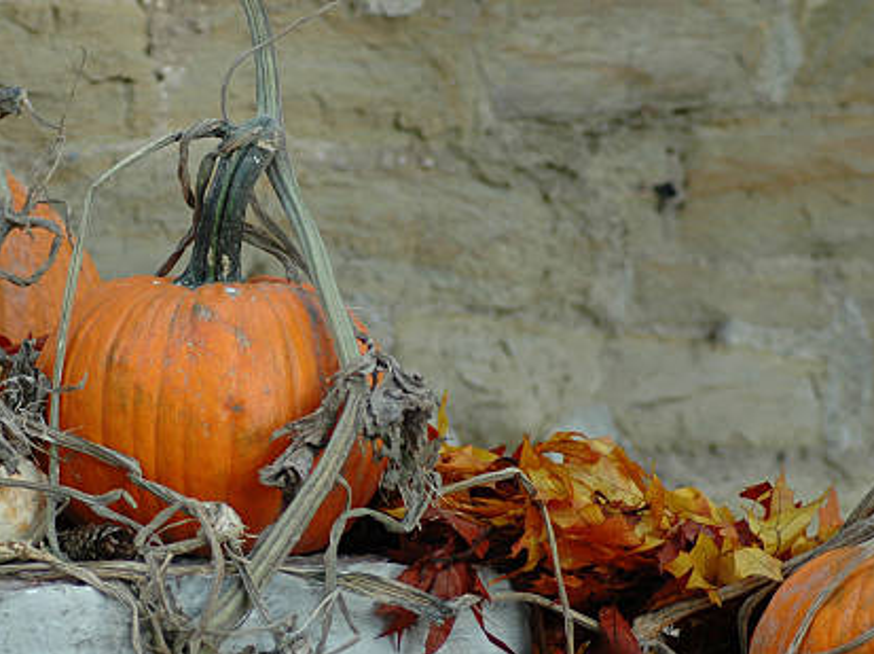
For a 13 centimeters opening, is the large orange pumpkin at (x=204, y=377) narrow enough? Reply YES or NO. NO
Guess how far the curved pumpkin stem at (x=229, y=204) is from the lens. The range from the camera to the curved pumpkin stem at (x=229, y=204) is 163.0 centimeters.
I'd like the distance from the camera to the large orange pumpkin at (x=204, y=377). The estimated depth of the large orange pumpkin at (x=204, y=377) from the camera is 157.2 centimeters.
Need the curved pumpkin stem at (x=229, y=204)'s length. The longest measurement of the curved pumpkin stem at (x=229, y=204) is around 14.1 centimeters.
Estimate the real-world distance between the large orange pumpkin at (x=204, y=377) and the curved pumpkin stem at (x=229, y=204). Measured point to point, the large orange pumpkin at (x=204, y=377) and the curved pumpkin stem at (x=229, y=204) are 14.9 centimeters apart.
